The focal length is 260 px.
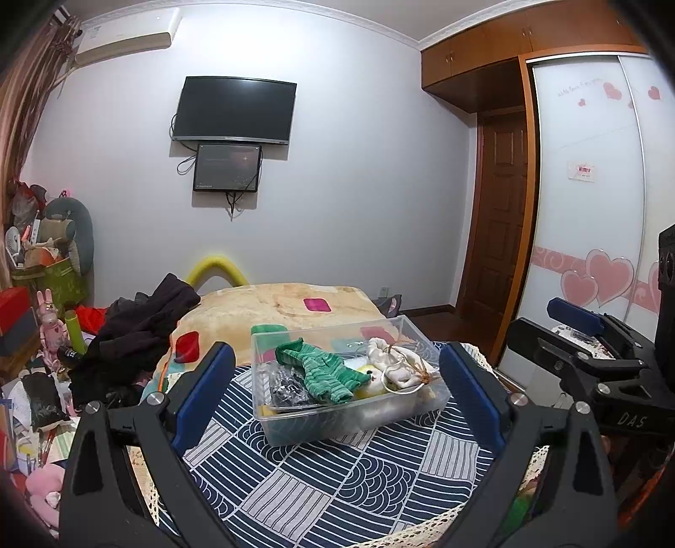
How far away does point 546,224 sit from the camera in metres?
1.026

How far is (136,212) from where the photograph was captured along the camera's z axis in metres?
1.218

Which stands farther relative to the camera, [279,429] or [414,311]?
[414,311]

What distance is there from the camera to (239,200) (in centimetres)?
148.9

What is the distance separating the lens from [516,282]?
1193mm

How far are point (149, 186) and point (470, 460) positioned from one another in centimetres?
182.3

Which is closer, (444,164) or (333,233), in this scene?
(333,233)

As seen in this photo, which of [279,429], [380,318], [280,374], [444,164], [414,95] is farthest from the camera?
[444,164]

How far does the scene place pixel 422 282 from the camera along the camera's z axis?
2265mm

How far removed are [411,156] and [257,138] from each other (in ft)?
3.954

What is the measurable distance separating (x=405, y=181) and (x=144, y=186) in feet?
6.145

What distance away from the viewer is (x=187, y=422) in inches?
2.67

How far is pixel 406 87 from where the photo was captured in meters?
1.693

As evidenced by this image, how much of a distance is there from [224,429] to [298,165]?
1.588 metres

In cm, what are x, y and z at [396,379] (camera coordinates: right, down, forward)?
(7.1, 13.1, 29.4)

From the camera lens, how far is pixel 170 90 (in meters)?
1.076

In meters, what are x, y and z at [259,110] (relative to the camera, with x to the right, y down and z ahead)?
(-0.479, -0.987, 1.307)

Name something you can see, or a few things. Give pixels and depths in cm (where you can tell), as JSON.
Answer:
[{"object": "navy patterned cloth", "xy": [338, 481], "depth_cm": 22.1}, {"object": "green knitted doll garment", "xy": [321, 373], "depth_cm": 27.1}, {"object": "white drawstring pouch", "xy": [392, 363], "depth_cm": 32.0}, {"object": "clear plastic box", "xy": [350, 415]}]
